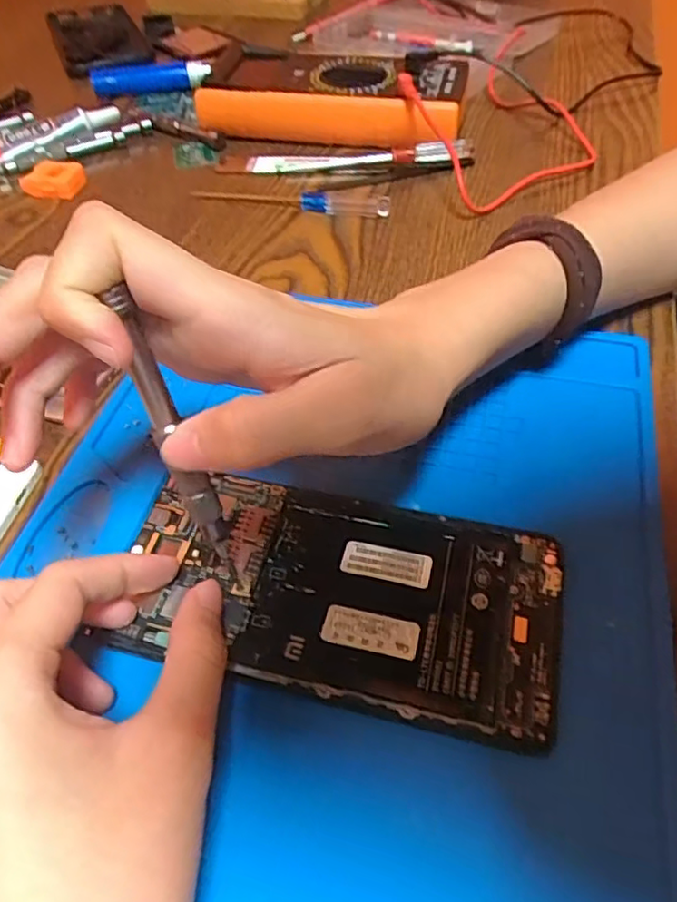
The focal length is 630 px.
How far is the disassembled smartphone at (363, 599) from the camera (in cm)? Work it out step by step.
Edge pixels: (132, 545), (559, 656)
True size across the line of sight: about 14.8 cm
Size in pixels = sqrt((559 - 132)^2 + (656 - 545)^2) = 441 px
Distance = focal length * true size / size in pixels = 630 * 14.8 / 441 = 21.1 cm
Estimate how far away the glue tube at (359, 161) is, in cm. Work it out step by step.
Edge pixels: (245, 166), (471, 152)
True size across the line of sight: about 14.8 cm
Size in pixels = sqrt((471 - 245)^2 + (166 - 152)^2) = 226 px
Distance = focal length * true size / size in pixels = 630 * 14.8 / 226 = 41.3 cm
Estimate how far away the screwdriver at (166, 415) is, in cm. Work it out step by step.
Edge pixels: (109, 290), (234, 579)
True size across the line of sight: about 9.0 cm
Size in pixels = sqrt((234 - 109)^2 + (579 - 290)^2) = 315 px
Distance = focal length * true size / size in pixels = 630 * 9.0 / 315 = 18.0 cm
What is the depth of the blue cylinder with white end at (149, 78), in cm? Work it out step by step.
Edge pixels: (90, 85), (211, 73)
True size across the line of sight: about 9.5 cm
Size in pixels = sqrt((211 - 90)^2 + (85 - 73)^2) = 122 px
Distance = focal length * true size / size in pixels = 630 * 9.5 / 122 = 49.1 cm
